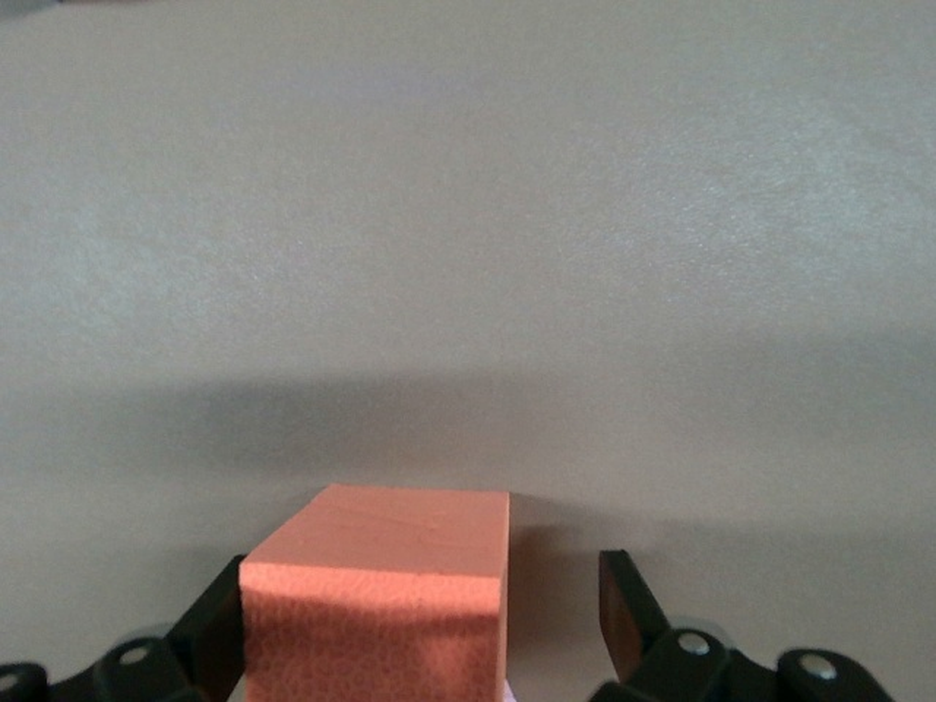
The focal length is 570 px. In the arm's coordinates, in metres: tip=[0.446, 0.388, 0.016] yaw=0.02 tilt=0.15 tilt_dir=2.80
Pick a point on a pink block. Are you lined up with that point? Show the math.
Pink block: at (375, 593)
Going straight down, the gripper lands at: (433, 559)
Offset right in the picture ≈ -0.005 m
Offset up in the picture ≈ 0.010 m (measured parallel to the ground, though from here the point appears below the landing spot)
Picture right, in the arm's axes = (cos(yaw), sin(yaw)) = (cos(0.02), sin(0.02)) = (1.000, 0.020)
Picture up, in the arm's axes = (-sin(yaw), cos(yaw)) = (-0.020, 1.000)
Move = offset right · picture right + offset up · picture up = -0.005 · (1.000, 0.020) + 0.010 · (-0.020, 1.000) = (-0.005, 0.010) m
Goal = tip + move = (0.446, 0.388) + (-0.005, 0.010) = (0.441, 0.398) m
Distance to move = √((-0.005)² + 0.010²) = 0.011 m
Lined up (within 0.02 m)? 0.011 < 0.02, so yes
